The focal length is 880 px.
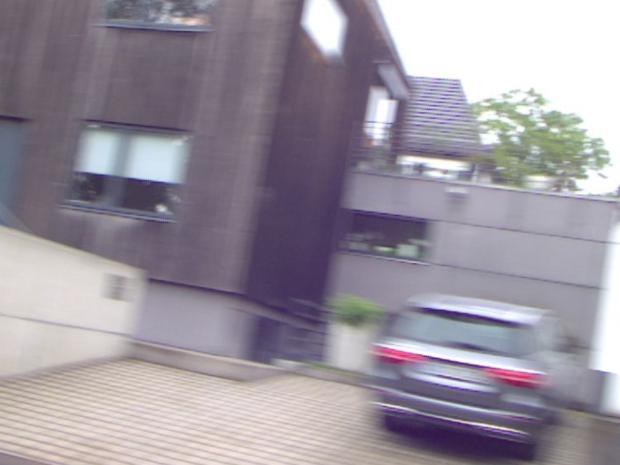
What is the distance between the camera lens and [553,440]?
29.7 feet

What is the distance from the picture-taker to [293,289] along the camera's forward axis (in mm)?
14994

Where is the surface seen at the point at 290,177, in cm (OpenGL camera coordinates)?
(-31, 83, -1419)

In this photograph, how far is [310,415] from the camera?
956 centimetres

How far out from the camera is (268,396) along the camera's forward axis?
10247mm

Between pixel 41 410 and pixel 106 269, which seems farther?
pixel 106 269

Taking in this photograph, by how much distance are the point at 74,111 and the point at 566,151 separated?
29.2 ft

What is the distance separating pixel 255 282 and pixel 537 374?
5969 millimetres

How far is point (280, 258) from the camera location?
14268mm

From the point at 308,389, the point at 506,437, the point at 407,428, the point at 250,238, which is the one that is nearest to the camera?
the point at 506,437

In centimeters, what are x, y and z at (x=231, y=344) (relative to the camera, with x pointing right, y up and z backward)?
(-117, -161, -1297)

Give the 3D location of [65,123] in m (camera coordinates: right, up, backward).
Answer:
(-3.85, 1.63, -14.07)

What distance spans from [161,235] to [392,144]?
329 inches

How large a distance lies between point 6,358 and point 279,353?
21.5 ft

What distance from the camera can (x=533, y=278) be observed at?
1606cm

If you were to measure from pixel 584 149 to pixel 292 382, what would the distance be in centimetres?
758

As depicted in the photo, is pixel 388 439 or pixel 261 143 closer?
pixel 388 439

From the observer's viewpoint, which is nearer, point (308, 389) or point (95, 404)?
point (95, 404)

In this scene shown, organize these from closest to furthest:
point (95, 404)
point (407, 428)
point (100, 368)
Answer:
point (95, 404) < point (407, 428) < point (100, 368)

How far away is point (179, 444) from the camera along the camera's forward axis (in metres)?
7.62

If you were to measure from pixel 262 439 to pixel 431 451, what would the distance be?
1715 millimetres

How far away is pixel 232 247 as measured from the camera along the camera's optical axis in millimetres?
12844

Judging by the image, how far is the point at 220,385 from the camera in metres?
10.6
